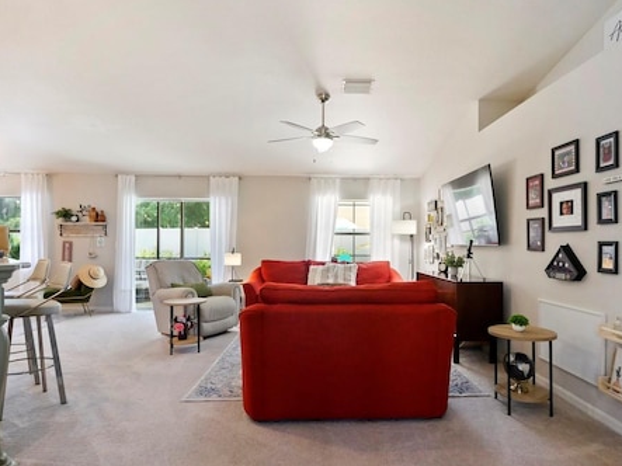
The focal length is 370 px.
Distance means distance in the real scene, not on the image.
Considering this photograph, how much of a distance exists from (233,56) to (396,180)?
12.5ft

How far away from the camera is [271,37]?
3.47 meters

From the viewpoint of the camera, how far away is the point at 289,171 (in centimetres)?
671

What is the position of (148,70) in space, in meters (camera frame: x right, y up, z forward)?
(-1.67, 1.67, 4.03)

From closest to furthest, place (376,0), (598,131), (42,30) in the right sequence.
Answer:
(598,131)
(376,0)
(42,30)

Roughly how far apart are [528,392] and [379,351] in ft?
4.06

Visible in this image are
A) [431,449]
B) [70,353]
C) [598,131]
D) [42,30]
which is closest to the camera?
[431,449]

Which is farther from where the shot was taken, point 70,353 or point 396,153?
point 396,153

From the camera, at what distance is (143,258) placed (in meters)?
7.02

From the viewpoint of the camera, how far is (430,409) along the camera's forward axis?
2.45m

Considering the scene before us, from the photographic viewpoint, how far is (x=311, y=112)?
4.68 metres

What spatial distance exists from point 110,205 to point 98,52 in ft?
12.3

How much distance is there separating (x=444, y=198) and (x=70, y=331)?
5.34m

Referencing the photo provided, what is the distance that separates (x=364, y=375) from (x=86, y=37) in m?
3.77

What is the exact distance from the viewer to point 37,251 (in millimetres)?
6710

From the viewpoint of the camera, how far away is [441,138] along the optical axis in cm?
535

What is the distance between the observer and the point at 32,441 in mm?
2327

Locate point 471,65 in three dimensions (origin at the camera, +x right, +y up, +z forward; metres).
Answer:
(1.63, 1.69, 3.73)

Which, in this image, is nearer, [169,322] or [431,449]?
[431,449]

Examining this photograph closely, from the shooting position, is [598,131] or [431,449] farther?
[598,131]

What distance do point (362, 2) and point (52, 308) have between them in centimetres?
332

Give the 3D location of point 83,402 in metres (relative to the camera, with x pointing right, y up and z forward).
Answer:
(-1.69, -1.27, 2.89)

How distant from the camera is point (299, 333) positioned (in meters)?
2.44
